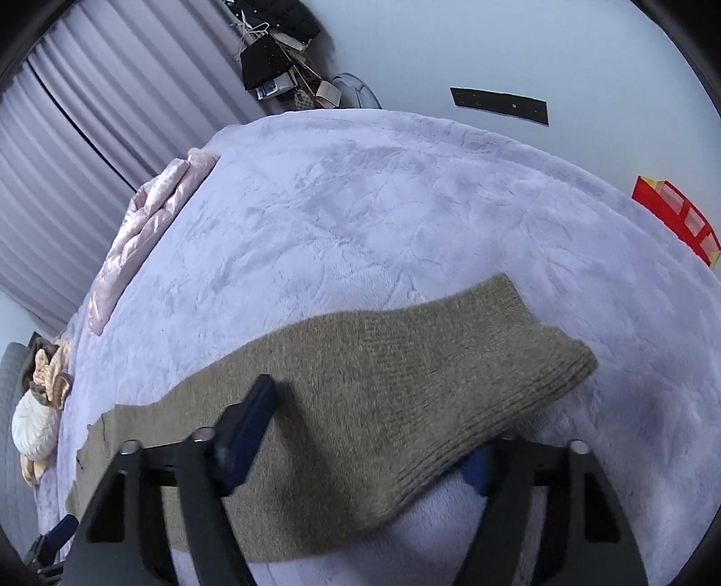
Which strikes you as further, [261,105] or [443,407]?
[261,105]

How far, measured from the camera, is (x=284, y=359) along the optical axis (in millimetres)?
128

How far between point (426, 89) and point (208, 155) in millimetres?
952

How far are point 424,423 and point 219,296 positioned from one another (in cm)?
18.8

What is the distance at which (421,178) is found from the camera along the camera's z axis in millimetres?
183

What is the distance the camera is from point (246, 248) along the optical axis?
22.6 centimetres

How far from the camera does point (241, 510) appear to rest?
0.325ft

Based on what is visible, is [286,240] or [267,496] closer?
[267,496]

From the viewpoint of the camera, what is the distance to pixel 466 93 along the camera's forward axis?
75.2 centimetres

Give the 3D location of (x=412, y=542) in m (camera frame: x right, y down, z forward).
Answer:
(0.024, 0.093, 0.079)

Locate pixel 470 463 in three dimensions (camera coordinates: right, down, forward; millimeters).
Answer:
(38, 50, 75)

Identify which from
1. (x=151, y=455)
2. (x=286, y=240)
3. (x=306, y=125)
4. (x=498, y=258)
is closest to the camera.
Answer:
(x=151, y=455)

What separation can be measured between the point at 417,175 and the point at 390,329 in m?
0.132

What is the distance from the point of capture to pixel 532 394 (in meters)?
0.071

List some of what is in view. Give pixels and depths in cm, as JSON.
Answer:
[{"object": "ribbed cuff", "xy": [541, 374], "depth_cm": 7.2}]

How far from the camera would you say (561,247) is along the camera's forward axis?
0.110 m

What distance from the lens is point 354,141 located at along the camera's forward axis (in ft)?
0.823

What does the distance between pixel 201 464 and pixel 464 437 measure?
0.081 metres
